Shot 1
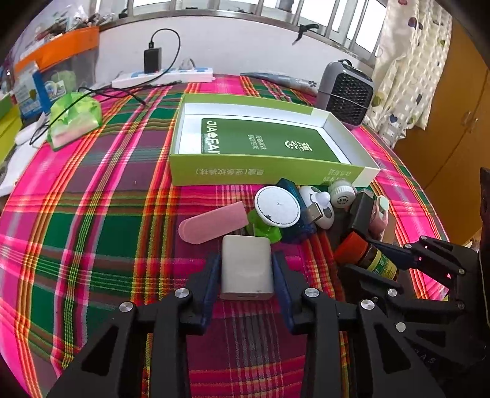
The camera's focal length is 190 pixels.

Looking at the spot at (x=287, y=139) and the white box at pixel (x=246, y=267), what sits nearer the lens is the white box at pixel (x=246, y=267).
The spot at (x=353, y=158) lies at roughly 23.5 cm from the camera.
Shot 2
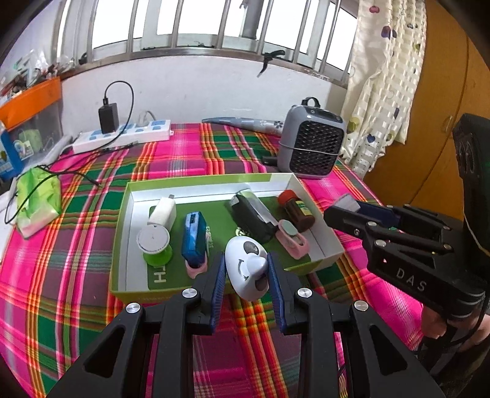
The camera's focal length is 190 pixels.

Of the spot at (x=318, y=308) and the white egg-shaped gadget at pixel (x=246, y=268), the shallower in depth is the spot at (x=318, y=308).
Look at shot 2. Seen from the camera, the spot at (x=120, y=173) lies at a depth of 26.6 cm.
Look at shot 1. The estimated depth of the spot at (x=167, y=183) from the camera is 16.2 cm.
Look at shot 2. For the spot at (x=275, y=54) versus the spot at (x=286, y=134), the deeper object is the spot at (x=275, y=54).
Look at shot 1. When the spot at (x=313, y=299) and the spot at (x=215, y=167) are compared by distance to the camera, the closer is the spot at (x=313, y=299).
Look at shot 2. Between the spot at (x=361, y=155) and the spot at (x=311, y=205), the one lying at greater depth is the spot at (x=361, y=155).
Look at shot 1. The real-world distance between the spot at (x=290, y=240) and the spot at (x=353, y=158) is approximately 18.3 cm.
